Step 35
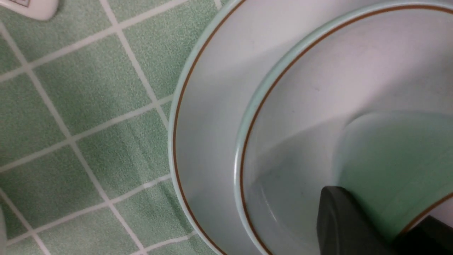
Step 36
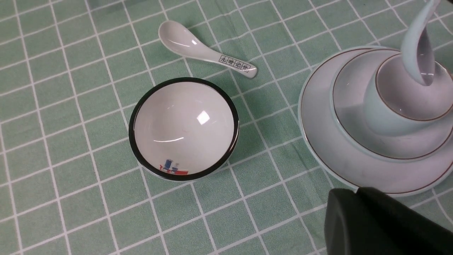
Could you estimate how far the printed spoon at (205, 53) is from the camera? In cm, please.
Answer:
41 cm
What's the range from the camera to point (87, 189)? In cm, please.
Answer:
36 cm
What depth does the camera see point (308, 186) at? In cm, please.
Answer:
36 cm
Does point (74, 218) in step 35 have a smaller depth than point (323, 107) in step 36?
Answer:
Yes
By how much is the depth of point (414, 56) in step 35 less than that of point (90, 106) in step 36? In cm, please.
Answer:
25 cm
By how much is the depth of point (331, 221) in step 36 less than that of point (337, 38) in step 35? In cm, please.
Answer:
3 cm
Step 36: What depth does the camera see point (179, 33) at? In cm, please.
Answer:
41 cm
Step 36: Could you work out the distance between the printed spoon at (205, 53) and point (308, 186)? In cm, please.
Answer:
21 cm
